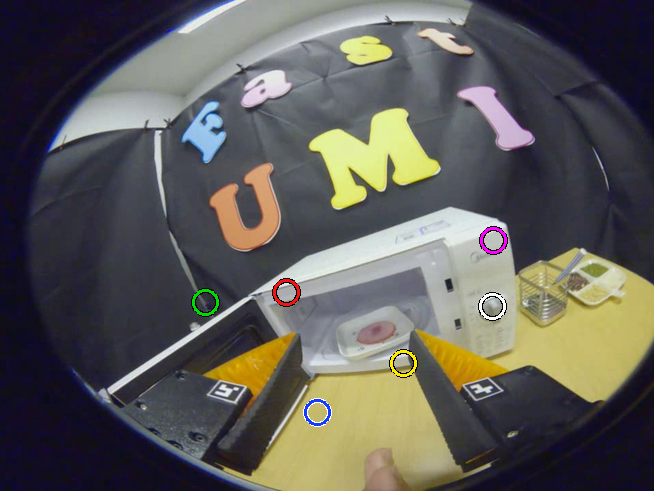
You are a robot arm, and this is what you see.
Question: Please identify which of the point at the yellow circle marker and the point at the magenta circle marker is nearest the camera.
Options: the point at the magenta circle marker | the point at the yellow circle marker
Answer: the point at the magenta circle marker

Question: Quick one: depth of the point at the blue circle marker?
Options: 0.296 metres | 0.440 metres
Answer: 0.296 metres

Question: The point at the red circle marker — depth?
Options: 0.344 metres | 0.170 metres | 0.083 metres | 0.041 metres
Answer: 0.344 metres

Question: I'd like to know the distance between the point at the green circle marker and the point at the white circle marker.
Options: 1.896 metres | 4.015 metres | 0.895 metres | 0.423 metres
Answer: 0.895 metres

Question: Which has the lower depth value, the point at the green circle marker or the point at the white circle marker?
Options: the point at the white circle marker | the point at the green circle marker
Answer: the point at the white circle marker

